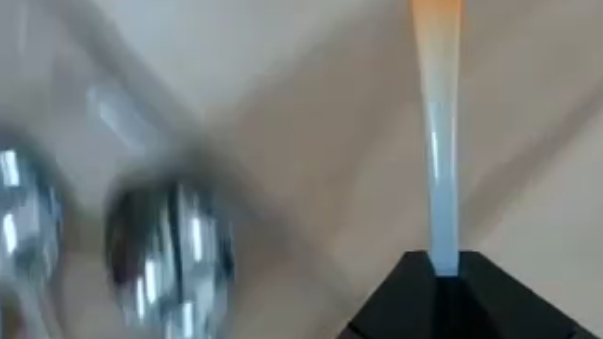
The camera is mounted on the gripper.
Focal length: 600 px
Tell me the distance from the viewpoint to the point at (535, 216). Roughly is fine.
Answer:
10 inches
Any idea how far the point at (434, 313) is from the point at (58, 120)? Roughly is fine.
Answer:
8 inches
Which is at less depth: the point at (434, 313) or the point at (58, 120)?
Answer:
the point at (434, 313)
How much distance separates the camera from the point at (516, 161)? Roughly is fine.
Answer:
10 inches
